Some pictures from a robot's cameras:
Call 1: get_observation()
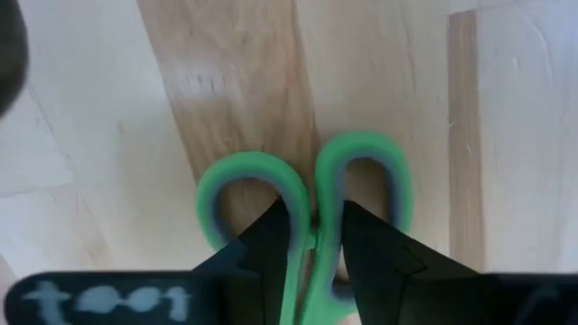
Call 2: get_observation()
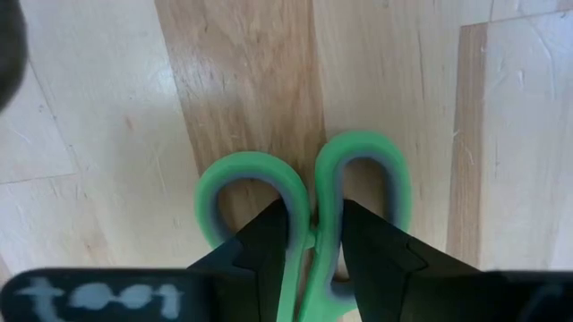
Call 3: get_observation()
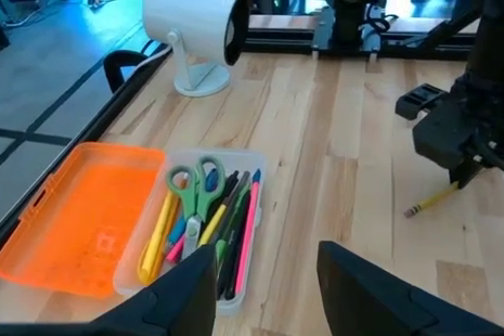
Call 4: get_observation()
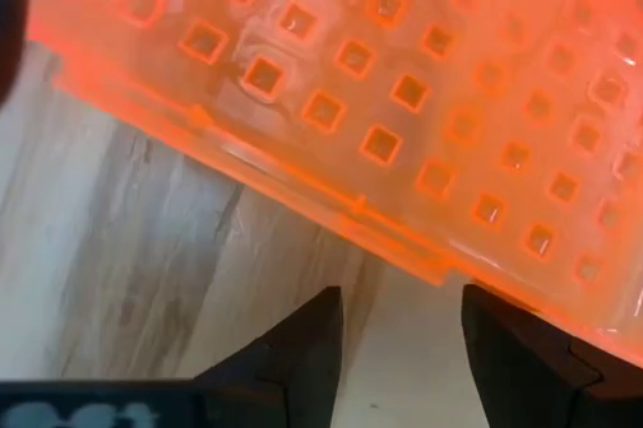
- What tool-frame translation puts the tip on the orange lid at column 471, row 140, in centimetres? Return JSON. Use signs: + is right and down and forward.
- {"right_cm": 1.9, "down_cm": -4.0, "forward_cm": 2.5}
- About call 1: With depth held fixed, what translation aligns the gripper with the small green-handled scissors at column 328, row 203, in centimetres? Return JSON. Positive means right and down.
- {"right_cm": 0.1, "down_cm": -1.6}
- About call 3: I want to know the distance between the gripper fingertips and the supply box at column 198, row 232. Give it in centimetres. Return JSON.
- {"answer_cm": 29.2}
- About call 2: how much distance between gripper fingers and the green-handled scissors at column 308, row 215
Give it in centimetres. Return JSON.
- {"answer_cm": 2.3}
